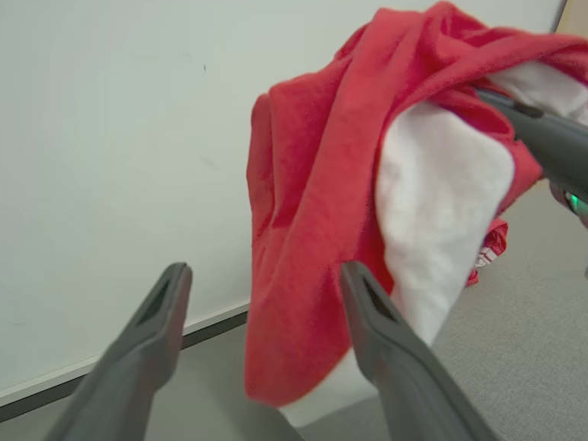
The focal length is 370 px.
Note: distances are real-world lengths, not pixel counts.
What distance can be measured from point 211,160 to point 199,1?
0.256 meters

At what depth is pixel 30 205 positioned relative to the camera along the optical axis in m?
0.507

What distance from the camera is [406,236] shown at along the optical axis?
0.109 meters

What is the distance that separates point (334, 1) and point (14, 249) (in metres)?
0.734

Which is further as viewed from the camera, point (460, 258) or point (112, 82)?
point (112, 82)

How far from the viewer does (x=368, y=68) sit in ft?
0.403

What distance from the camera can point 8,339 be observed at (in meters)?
0.544

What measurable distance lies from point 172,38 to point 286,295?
1.912 ft

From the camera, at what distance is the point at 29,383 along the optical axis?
1.950ft

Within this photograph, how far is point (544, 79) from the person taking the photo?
5.09 inches

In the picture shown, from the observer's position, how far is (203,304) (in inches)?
32.17

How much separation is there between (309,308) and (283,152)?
0.056m

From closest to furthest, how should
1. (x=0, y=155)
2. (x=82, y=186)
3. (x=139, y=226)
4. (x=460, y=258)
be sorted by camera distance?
(x=460, y=258) → (x=0, y=155) → (x=82, y=186) → (x=139, y=226)

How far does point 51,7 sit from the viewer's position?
0.452 meters

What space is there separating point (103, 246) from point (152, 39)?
0.341m

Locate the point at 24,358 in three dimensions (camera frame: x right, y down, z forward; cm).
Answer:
(-46.1, 23.7, 57.4)

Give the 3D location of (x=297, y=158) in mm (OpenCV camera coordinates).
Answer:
(1, -22, 134)

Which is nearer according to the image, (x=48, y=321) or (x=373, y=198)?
(x=373, y=198)

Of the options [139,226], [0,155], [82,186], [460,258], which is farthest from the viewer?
[139,226]

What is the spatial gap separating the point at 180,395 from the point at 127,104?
0.581 metres

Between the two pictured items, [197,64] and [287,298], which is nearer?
[287,298]

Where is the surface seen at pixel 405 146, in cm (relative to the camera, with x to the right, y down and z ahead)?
(3.3, -2.2, 11.7)

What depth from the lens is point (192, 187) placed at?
0.691 meters
